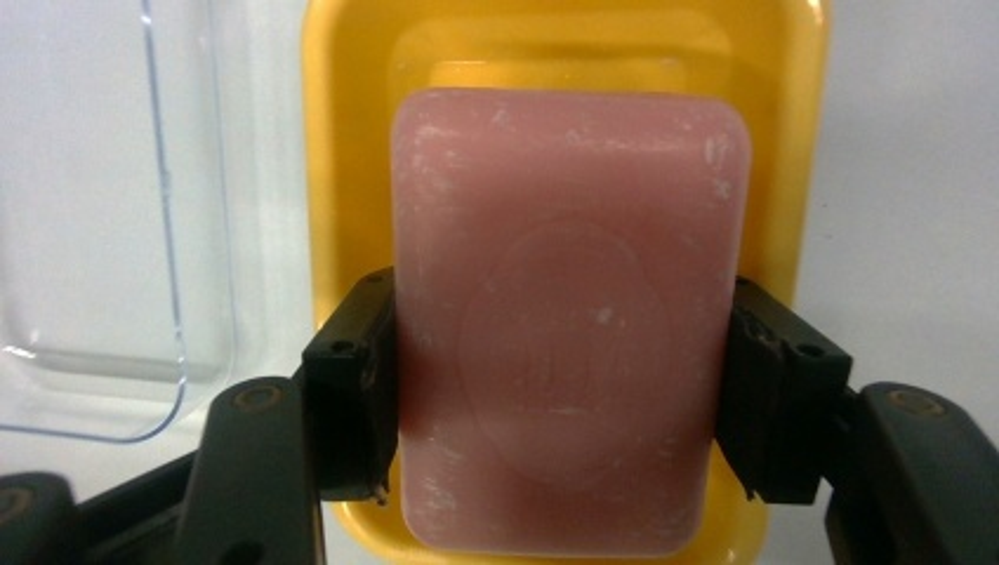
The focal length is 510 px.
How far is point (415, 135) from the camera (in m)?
0.073
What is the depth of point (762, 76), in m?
0.093
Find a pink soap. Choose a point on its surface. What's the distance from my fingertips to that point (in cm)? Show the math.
Where the fingertips would meet: at (539, 312), depth: about 11.2 cm
Pink soap: at (566, 318), depth: about 7.6 cm
Ahead = object depth - fingertip depth = 7.6 - 11.2 = -3.6 cm
Right of the fingertips: about 0.1 cm
Down from the fingertips: about -0.1 cm
Distance = sqrt(ahead^2 + right^2 + down^2) = sqrt((-3.6)^2 + 0.1^2 + (-0.1)^2) = 3.6 cm
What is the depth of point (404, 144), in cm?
7.3
